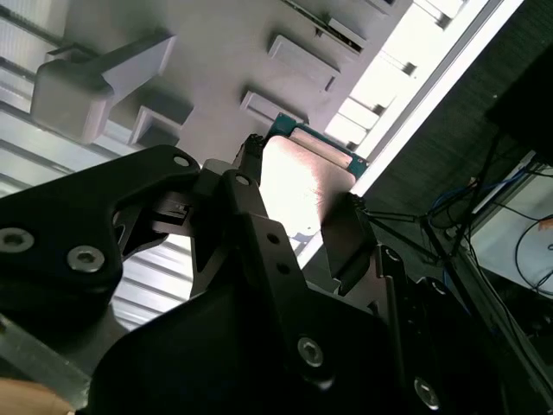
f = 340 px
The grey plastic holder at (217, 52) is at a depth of 26.7 cm.
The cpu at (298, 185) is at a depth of 15.2 cm.
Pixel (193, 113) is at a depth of 29.6 cm.
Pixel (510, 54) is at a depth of 102.3 cm.
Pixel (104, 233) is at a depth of 7.0 cm.
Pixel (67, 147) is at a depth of 32.3 cm.
